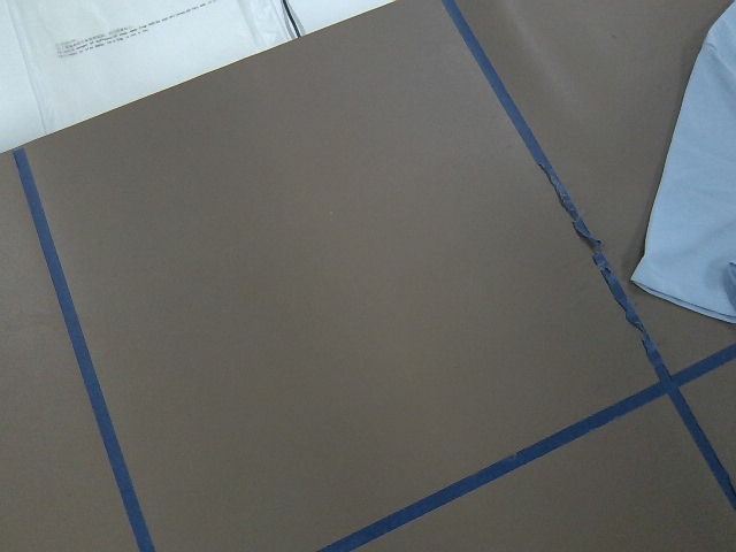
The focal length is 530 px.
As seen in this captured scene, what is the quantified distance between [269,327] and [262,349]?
18 mm

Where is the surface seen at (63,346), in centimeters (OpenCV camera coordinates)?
(-23.8, 5.3, 41.7)

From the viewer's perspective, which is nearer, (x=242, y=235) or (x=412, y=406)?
(x=412, y=406)

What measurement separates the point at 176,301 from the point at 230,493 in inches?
6.00

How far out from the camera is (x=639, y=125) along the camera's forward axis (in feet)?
1.522

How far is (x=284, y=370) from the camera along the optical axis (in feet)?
1.355

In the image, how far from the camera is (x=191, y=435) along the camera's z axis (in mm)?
401

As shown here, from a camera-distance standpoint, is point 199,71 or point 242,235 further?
point 199,71

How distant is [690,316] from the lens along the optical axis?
42.4 centimetres

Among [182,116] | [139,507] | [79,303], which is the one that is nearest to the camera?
[139,507]

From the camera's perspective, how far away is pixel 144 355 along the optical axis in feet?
1.362

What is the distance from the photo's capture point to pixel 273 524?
15.23 inches

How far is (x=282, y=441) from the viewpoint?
0.401 m

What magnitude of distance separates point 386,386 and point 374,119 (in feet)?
0.750

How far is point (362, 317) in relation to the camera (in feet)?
1.388

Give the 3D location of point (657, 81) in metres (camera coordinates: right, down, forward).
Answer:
(0.257, -0.176, 0.474)

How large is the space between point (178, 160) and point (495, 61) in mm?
291

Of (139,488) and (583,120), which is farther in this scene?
(583,120)

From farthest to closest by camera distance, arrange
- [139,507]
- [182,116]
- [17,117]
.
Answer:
[17,117], [182,116], [139,507]

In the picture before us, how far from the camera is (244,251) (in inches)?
17.16

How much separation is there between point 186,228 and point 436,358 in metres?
0.228

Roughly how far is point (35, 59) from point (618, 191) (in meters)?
0.623

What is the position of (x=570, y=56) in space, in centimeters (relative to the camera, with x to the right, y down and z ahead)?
(18.2, -20.0, 48.0)
